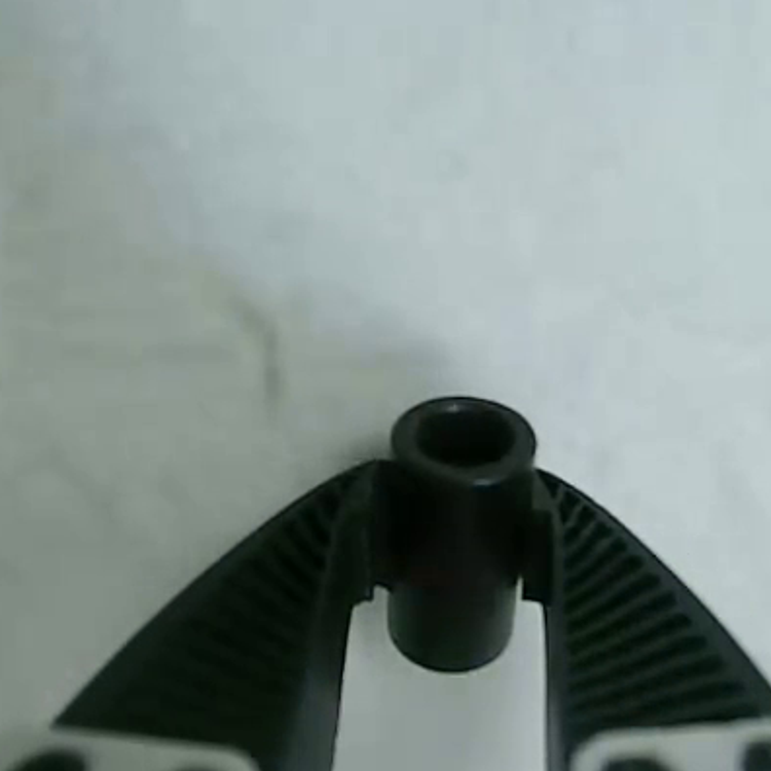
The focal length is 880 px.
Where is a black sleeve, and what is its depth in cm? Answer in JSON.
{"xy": [464, 532], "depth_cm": 11.8}
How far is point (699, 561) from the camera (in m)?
0.13
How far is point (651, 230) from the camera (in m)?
0.13
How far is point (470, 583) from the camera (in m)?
0.12
